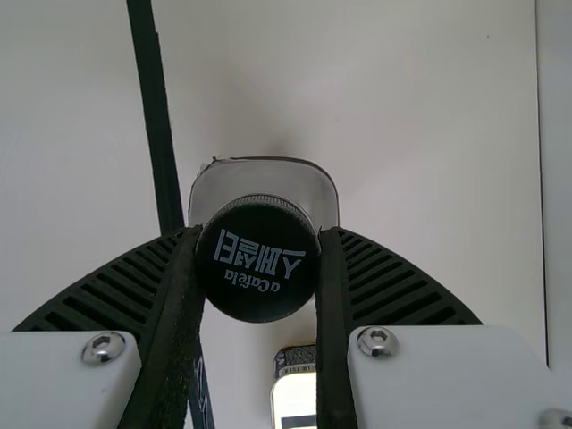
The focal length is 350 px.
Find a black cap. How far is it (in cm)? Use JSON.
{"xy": [255, 278], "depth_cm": 10.6}
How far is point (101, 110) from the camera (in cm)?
27.1
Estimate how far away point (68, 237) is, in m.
0.280
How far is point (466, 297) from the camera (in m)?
0.302
